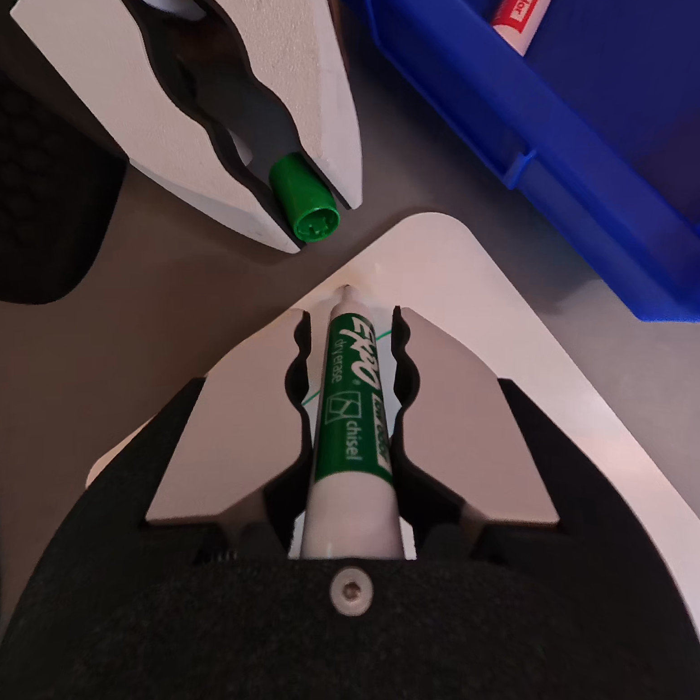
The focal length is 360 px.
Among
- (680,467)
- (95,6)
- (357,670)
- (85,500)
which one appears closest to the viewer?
(357,670)

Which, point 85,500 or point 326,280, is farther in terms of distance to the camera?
point 326,280

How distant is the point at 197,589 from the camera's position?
5.1cm

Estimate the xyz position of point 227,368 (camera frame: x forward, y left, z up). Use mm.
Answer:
(97, 33, -5)

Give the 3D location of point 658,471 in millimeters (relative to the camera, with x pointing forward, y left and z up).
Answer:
(140, -118, -46)

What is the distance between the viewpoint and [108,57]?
0.094 metres

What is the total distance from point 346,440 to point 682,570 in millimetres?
154

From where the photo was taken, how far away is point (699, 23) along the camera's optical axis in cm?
13.3

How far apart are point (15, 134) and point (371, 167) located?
0.591ft

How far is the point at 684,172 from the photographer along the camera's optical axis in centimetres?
13.5

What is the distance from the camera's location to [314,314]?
16.7 cm

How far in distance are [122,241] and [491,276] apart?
0.602ft

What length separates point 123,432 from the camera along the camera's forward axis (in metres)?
0.189

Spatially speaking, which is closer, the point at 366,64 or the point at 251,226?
the point at 251,226

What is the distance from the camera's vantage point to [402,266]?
0.158m

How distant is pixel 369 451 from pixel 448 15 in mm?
128

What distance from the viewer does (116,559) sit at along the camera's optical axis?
0.058 metres
